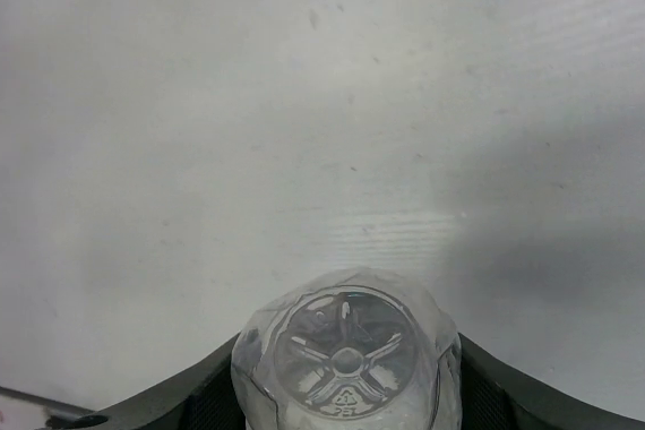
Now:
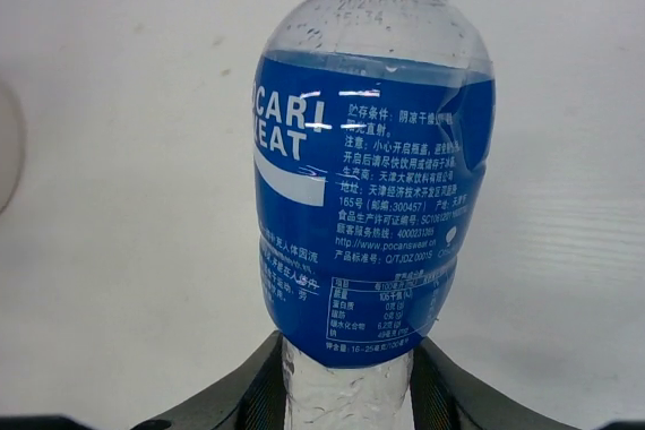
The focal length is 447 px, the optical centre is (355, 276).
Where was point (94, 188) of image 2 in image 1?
out of view
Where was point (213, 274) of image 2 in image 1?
out of view
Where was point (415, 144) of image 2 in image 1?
out of view
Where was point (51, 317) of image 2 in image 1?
[40, 127]
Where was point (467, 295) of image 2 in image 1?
out of view
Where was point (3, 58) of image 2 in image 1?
out of view
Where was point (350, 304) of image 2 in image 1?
moved
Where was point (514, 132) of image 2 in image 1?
out of view
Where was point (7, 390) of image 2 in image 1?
[47, 239]
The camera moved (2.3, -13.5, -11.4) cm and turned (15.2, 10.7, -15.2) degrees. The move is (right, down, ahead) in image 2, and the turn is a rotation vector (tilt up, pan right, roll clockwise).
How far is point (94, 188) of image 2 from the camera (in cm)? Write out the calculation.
Same point in image 1: out of view, so can't triangulate
Depth by eye ≈ 40.3 cm
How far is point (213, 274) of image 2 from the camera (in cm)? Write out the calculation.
Same point in image 1: out of view, so can't triangulate
Depth by eye ≈ 35.1 cm
